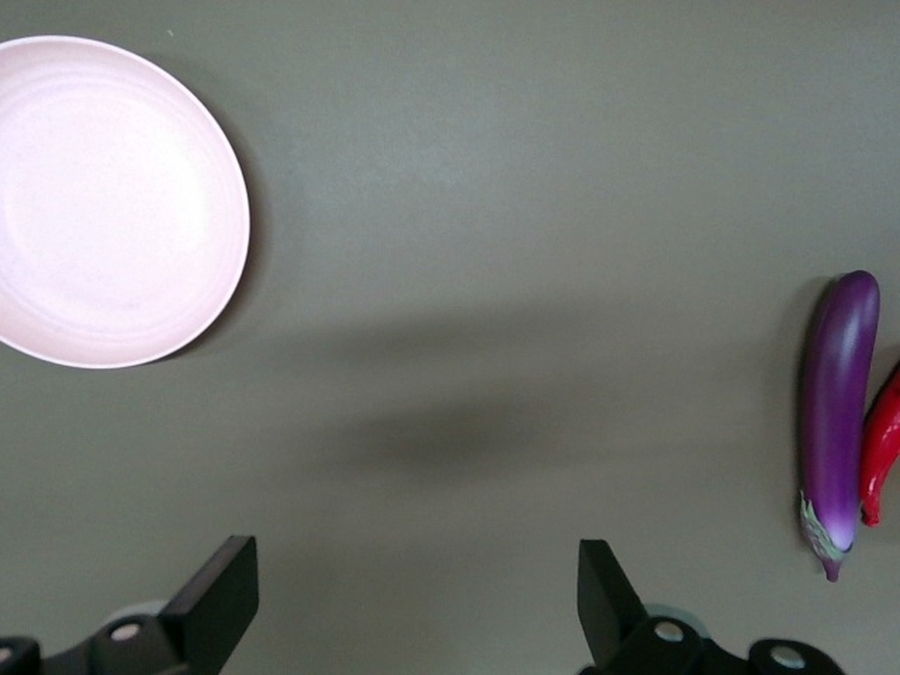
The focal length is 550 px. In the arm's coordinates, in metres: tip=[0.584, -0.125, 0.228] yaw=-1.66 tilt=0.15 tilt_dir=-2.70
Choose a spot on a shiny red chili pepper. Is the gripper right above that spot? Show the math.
Shiny red chili pepper: at (873, 443)
Where the gripper would land: (414, 362)
Error right in the picture ≈ 0.354 m
Error up in the picture ≈ -0.079 m
Picture right, in the arm's axes = (cos(yaw), sin(yaw)) = (cos(-1.66), sin(-1.66)) = (-0.089, -0.996)
Picture up, in the arm's axes = (-sin(yaw), cos(yaw)) = (0.996, -0.089)
Move = error right × picture right + error up × picture up = 0.354 × (-0.089, -0.996) + (-0.079) × (0.996, -0.089) = (-0.110, -0.346) m
Target = tip + move = (0.584, -0.125) + (-0.110, -0.346) = (0.474, -0.471) m
Length of the move = √((-0.110)² + (-0.346)²) = 0.363 m
Lined up (within 0.02 m)? 0.363 ≥ 0.02, so no
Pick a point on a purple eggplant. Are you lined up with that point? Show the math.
Purple eggplant: at (841, 338)
Where the gripper would land: (414, 362)
Error right in the picture ≈ 0.302 m
Error up in the picture ≈ 0.011 m
Picture right, in the arm's axes = (cos(yaw), sin(yaw)) = (cos(-1.66), sin(-1.66)) = (-0.089, -0.996)
Picture up, in the arm's axes = (-sin(yaw), cos(yaw)) = (0.996, -0.089)
Move = error right × picture right + error up × picture up = 0.302 × (-0.089, -0.996) + 0.011 × (0.996, -0.089) = (-0.016, -0.302) m
Target = tip + move = (0.584, -0.125) + (-0.016, -0.302) = (0.568, -0.427) m
Length of the move = √((-0.016)² + (-0.302)²) = 0.302 m
Lined up (within 0.02 m)? 0.302 ≥ 0.02, so no
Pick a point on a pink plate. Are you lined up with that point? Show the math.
Pink plate: at (127, 214)
Where the gripper would land: (414, 362)
Error right in the picture ≈ -0.182 m
Error up in the picture ≈ 0.107 m
Picture right, in the arm's axes = (cos(yaw), sin(yaw)) = (cos(-1.66), sin(-1.66)) = (-0.089, -0.996)
Picture up, in the arm's axes = (-sin(yaw), cos(yaw)) = (0.996, -0.089)
Move = error right × picture right + error up × picture up = -0.182 × (-0.089, -0.996) + 0.107 × (0.996, -0.089) = (0.123, 0.172) m
Target = tip + move = (0.584, -0.125) + (0.123, 0.172) = (0.707, 0.047) m
Length of the move = √(0.123² + 0.172²) = 0.211 m
Lined up (within 0.02 m)? 0.211 ≥ 0.02, so no
